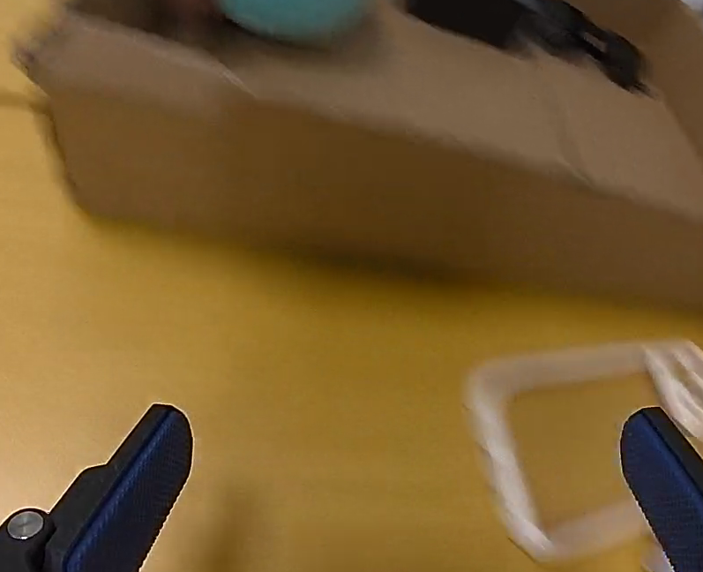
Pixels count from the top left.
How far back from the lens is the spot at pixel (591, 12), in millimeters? approximately 471 mm
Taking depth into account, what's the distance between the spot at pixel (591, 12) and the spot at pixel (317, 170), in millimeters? approximately 454 mm
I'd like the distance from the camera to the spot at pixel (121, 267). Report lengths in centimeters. approximately 19.9 cm
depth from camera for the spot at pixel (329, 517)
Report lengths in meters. approximately 0.170 m
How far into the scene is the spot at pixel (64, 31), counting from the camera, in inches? approximately 5.7 in
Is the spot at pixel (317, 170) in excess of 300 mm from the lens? nope
